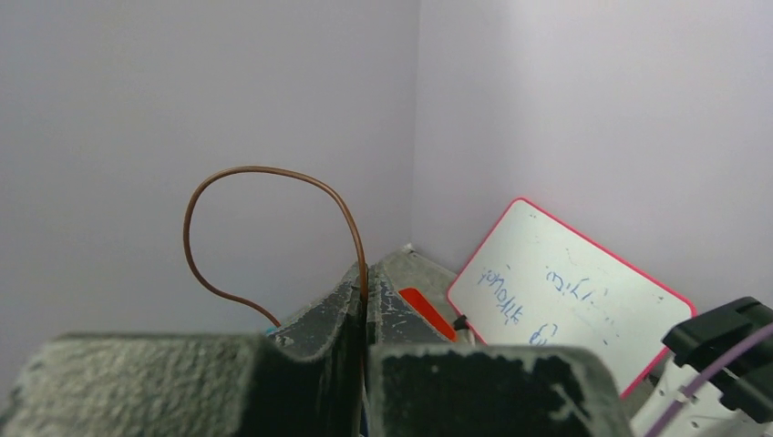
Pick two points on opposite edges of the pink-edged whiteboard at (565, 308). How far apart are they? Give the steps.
Real size ≈ 40.9 cm
Edges: (475, 252), (654, 363)
Apparent size = √((654 − 475)² + (363 − 252)²) = 211 px
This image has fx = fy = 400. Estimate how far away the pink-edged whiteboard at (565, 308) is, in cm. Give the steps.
Depth = focal length × real size / apparent size = 400 × 40.9 / 211 = 77.5 cm
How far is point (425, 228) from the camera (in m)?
1.142
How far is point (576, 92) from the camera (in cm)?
71.9
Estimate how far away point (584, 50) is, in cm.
68.3
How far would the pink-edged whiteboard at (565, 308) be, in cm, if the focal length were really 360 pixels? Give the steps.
Depth = focal length × real size / apparent size = 360 × 40.9 / 211 = 69.8 cm
